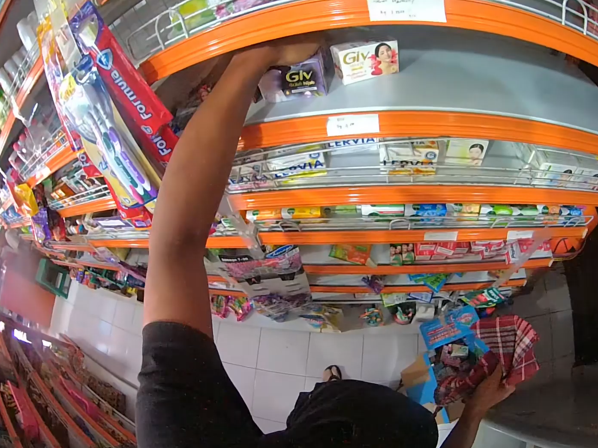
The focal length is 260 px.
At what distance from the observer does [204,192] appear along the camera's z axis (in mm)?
266

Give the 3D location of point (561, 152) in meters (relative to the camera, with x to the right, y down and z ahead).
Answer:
(0.460, -0.137, 0.278)

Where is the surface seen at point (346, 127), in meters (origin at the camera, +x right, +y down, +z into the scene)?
(0.059, -0.125, 0.319)

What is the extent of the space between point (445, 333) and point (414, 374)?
21.2 cm

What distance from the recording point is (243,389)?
1.28 m

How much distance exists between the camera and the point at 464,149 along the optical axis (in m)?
0.37

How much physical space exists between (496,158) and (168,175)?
1.754 ft

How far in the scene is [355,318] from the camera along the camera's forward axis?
1.26 meters

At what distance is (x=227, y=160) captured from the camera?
0.952ft

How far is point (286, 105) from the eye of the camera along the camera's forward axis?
1.142 ft

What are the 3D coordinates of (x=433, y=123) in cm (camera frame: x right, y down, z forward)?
(16.6, -12.9, 28.5)

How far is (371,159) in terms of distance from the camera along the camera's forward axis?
0.45m

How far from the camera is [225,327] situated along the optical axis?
144.2 cm

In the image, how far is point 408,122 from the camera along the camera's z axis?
295 mm
